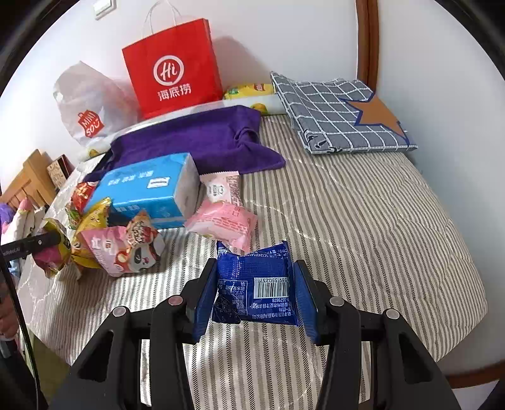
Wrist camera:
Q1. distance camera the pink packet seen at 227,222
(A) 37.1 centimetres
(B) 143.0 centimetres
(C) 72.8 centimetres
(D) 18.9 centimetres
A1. D

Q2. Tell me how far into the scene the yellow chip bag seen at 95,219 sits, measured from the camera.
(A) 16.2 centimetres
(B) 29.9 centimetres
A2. A

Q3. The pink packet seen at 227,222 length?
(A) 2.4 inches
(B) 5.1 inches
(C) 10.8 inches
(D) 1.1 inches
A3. A

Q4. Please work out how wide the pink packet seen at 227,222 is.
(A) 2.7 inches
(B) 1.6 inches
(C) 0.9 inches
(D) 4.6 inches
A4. B

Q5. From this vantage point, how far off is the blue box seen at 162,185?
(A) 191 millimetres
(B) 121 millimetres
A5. A

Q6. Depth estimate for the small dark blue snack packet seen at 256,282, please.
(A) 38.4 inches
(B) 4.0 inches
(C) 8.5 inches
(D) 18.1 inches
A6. B

